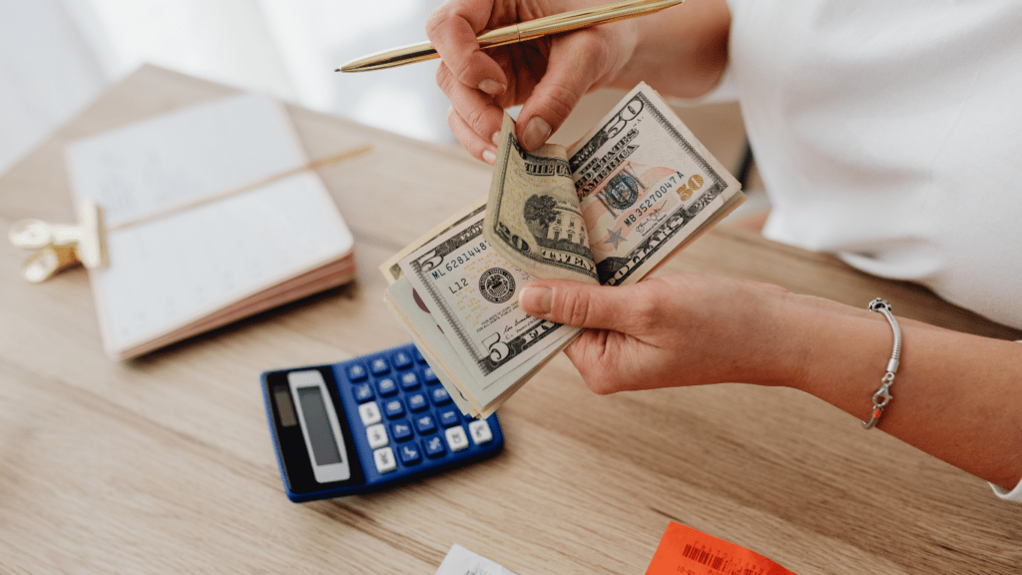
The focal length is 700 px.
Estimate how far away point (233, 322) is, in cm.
40.3
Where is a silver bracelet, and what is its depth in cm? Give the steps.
Pixel: (891, 363)
Edges: (876, 425), (889, 303)
Size in the image = sqrt((889 - 876)^2 + (425 - 303)^2) = 123 px
Actual size ≈ 5.6 cm
Depth = focal length * actual size / size in the image = 700 * 5.6 / 123 = 31.9 cm
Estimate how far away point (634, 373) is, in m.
0.317
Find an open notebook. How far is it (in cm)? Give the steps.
Pixel: (206, 221)
Edges: (89, 273), (322, 184)
Size in the image = sqrt((322 - 89)^2 + (273 - 184)^2) = 249 px
Actual size ≈ 15.5 cm
Depth = focal length * actual size / size in the image = 700 * 15.5 / 249 = 43.6 cm
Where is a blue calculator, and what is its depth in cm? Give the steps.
Pixel: (369, 424)
Edges: (270, 424), (498, 424)
Size in the image = 498 - 270 = 228 px
Actual size ≈ 11.2 cm
Depth = focal length * actual size / size in the image = 700 * 11.2 / 228 = 34.4 cm
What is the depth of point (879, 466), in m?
0.342
